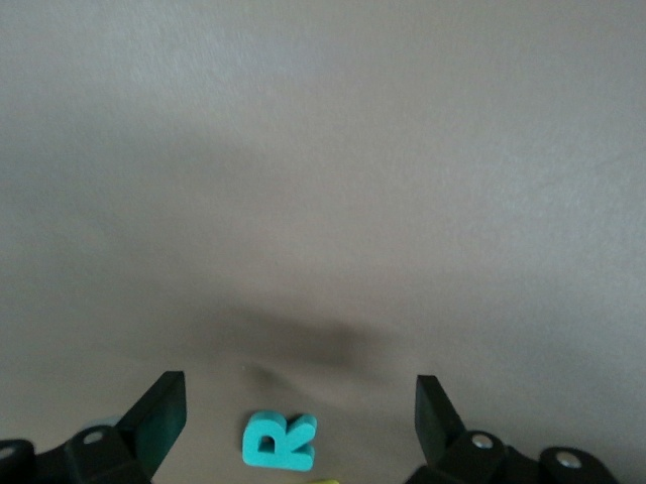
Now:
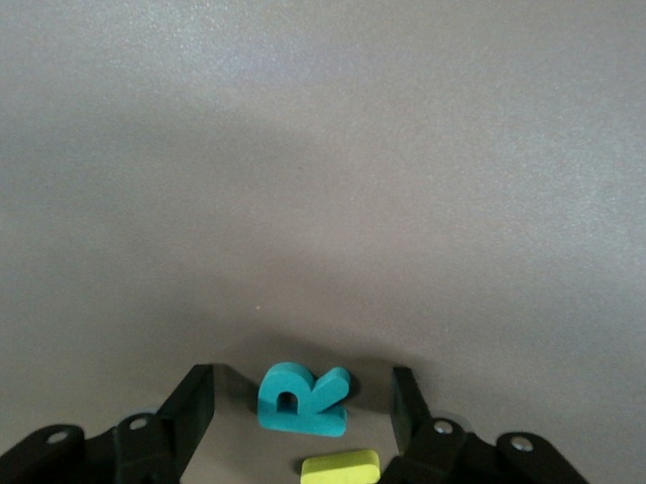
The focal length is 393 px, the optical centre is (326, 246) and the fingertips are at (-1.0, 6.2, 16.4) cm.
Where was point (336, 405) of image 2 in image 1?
[306, 446]
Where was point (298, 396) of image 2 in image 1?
[275, 439]
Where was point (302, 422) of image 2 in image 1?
[278, 459]
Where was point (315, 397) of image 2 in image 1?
[288, 439]
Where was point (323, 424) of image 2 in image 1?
[295, 460]
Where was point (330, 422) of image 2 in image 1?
[300, 459]
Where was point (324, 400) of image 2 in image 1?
[296, 442]
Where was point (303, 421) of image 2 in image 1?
[279, 458]
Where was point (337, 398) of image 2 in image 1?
[306, 440]
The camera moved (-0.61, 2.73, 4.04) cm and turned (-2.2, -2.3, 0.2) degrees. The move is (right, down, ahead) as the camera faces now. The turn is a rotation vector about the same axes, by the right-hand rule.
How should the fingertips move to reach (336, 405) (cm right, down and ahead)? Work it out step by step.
In image 1: (306, 446)
Lens distortion: small
Corrected for the turn = (306, 446) rotated by (2.2, 2.3, -0.2) degrees = (323, 427)
Parallax in y = 427 - 405 = 22 px
Pixels from centre = 427 - 246 = 181 px
Depth = (focal length * move down - pixels from centre * move ahead) / parallax = (393 * 2.73 - 181 * 4.04) / 22 = (1072.89 - 731.24) / 22 = 341.65 / 22 = 15.5 cm
Right of the camera = (x - centre x) * depth / focal length = (336 - 326) * 15.5 / 393 = 0.4 cm
Down from the camera = (y - centre y) * depth / focal length = (405 - 246) * 15.5 / 393 = 6.3 cm
From the fingertips = (right, down, depth) - fingertips = (0.4, 6.3, 15.5) - (-1.0, 6.2, 16.4) = (1.4, 0.1, -0.9) cm
Between the fingers? yes
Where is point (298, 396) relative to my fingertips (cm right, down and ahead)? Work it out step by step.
In image 1: (275, 439)
Lens distortion: small
Corrected for the turn = (275, 439) rotated by (2.2, 2.3, -0.2) degrees = (292, 420)
Parallax in y = 420 - 396 = 24 px
Pixels from centre = 420 - 246 = 174 px
Depth = (focal length * move down - pixels from centre * move ahead) / parallax = (393 * 2.73 - 174 * 4.04) / 24 = (1072.89 - 702.96) / 24 = 369.93 / 24 = 15.4 cm
Right of the camera = (x - centre x) * depth / focal length = (298 - 326) * 15.4 / 393 = -1.1 cm
Down from the camera = (y - centre y) * depth / focal length = (396 - 246) * 15.4 / 393 = 5.9 cm
From the fingertips = (right, down, depth) - fingertips = (-1.1, 5.9, 15.4) - (-1.0, 6.2, 16.4) = (-0.1, -0.3, -1.0) cm
Between the fingers? yes
